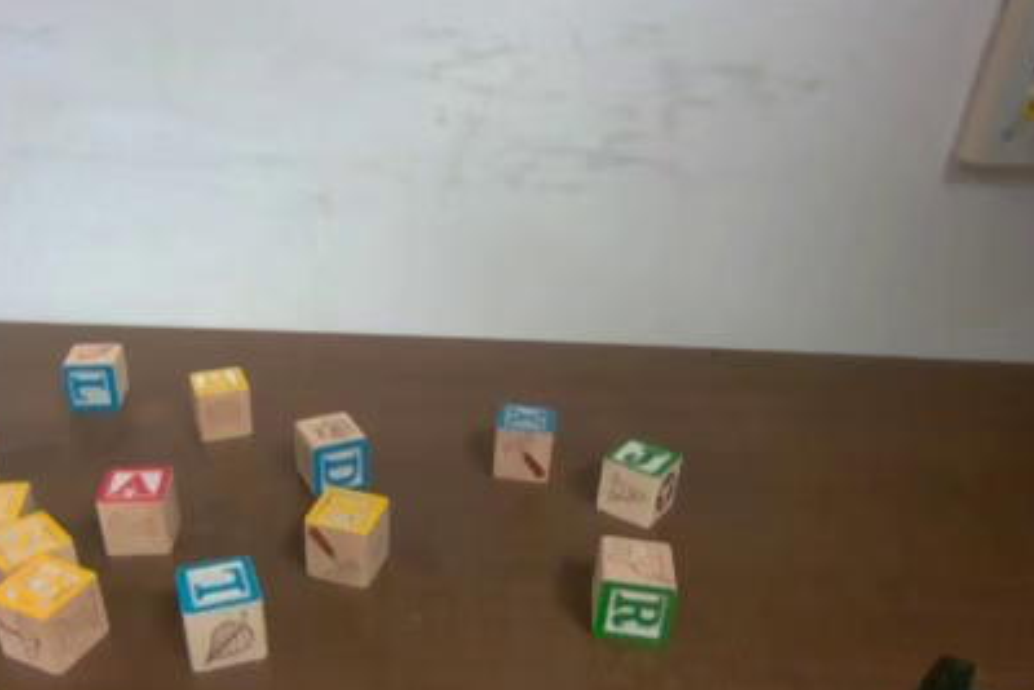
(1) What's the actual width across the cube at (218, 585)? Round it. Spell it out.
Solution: three centimetres
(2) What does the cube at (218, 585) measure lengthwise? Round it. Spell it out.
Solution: four centimetres
